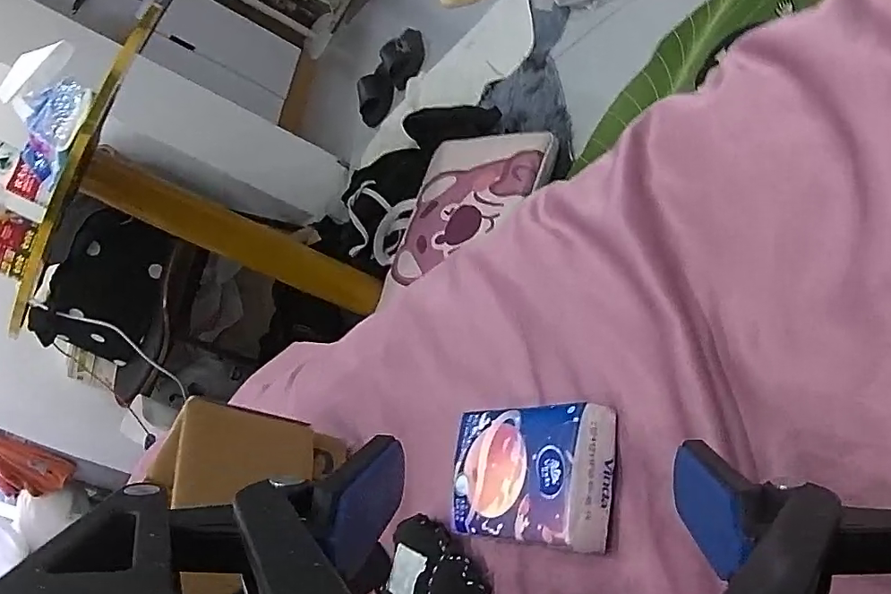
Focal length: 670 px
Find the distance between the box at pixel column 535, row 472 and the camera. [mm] ~227 millimeters
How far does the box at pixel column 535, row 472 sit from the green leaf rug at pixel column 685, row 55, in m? ~0.883 meters
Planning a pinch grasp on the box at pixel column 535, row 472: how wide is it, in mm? ~49 millimeters
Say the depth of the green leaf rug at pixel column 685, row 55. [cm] ~96.7 centimeters
